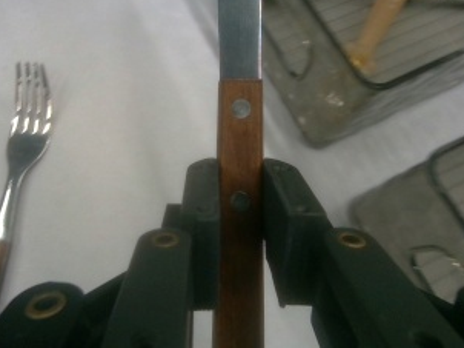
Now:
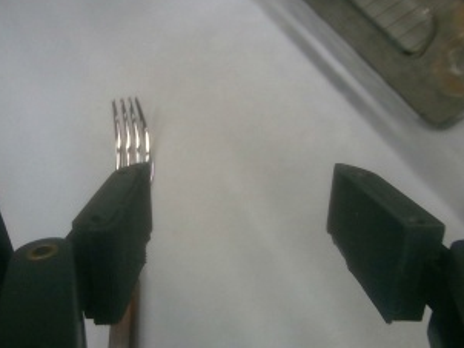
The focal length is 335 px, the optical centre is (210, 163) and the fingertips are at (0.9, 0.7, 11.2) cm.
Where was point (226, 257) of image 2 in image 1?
[104, 234]
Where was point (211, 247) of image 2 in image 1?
[91, 222]
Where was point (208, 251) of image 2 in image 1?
[87, 226]
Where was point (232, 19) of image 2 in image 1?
[159, 10]
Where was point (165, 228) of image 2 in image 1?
[48, 197]
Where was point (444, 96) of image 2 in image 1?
[318, 118]
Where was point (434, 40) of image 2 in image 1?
[311, 69]
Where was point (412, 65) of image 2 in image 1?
[297, 86]
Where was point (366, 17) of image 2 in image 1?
[270, 39]
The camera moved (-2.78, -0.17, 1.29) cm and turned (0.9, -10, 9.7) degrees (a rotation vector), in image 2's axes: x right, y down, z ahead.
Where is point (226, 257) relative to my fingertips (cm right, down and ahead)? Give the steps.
Same point in image 1: (104, 234)
Lens distortion: small
Without the rotation = (104, 234) rotated by (-0.9, 10, -9.7) degrees = (178, 248)
Disparity in x = 178 - 226 = -48 px
Pixels from centre = 178 - 210 = -32 px
Depth = (focal length * move right - pixels from centre * move ahead) / disparity = (335 * (-2.78) - (-32) * 1.29) / (-48) = (-931.3 - (-41.28)) / (-48) = -890.02 / (-48) = 18.5 cm
Right of the camera = (x - centre x) * depth / focal length = (226 - 210) * 18.5 / 335 = 0.9 cm
Down from the camera = (y - centre y) * depth / focal length = (257 - 163) * 18.5 / 335 = 5.2 cm
From the fingertips = (right, down, depth) - fingertips = (0.9, 5.2, 18.5) - (0.9, 0.7, 11.2) = (0.0, 4.5, 7.3) cm
Between the fingers? no
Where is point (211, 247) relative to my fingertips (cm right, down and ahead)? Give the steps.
Same point in image 1: (91, 222)
Lens distortion: small
Without the rotation = (91, 222) rotated by (-0.9, 10, -9.7) degrees = (164, 239)
Disparity in x = 164 - 211 = -47 px
Pixels from centre = 164 - 210 = -46 px
Depth = (focal length * move right - pixels from centre * move ahead) / disparity = (335 * (-2.78) - (-46) * 1.29) / (-47) = (-931.3 - (-59.34)) / (-47) = -871.96 / (-47) = 18.6 cm
Right of the camera = (x - centre x) * depth / focal length = (211 - 210) * 18.6 / 335 = 0.1 cm
Down from the camera = (y - centre y) * depth / focal length = (247 - 163) * 18.6 / 335 = 4.7 cm
From the fingertips = (right, down, depth) - fingertips = (0.1, 4.7, 18.6) - (0.9, 0.7, 11.2) = (-0.8, 4.0, 7.4) cm
Between the fingers? no
